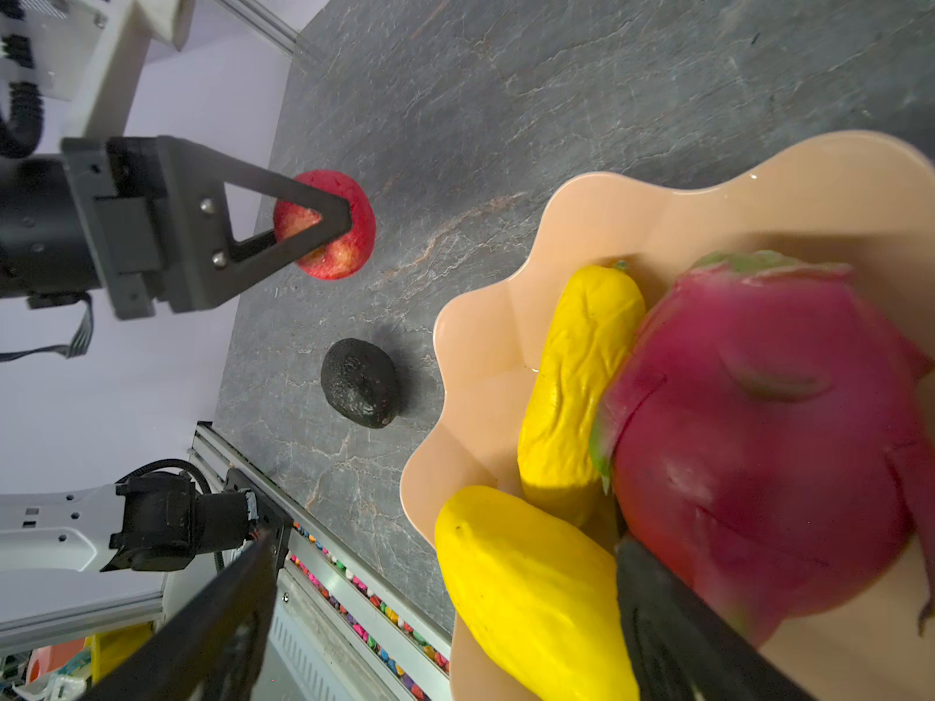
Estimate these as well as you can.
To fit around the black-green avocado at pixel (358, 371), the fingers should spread 7.6 centimeters.
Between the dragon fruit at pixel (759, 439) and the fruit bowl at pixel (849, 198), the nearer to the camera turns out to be the dragon fruit.
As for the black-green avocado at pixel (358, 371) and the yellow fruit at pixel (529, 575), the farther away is the black-green avocado.
